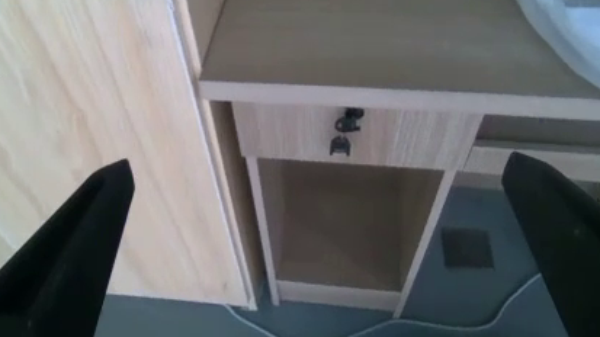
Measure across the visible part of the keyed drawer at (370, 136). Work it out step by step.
True size: about 28.0 cm
Endpoints: (237, 130), (471, 142)
Size in the image = sqrt((471 - 237)^2 + (142 - 130)^2) = 234 px
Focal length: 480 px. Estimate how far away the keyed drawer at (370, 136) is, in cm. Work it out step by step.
Depth = focal length * true size / size in the image = 480 * 28.0 / 234 = 57.4 cm
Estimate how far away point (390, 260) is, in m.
0.997
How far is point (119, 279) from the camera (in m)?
0.950
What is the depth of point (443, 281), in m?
1.102
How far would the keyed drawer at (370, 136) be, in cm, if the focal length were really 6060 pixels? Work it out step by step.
Depth = focal length * true size / size in the image = 6060 * 28.0 / 234 = 725.1 cm
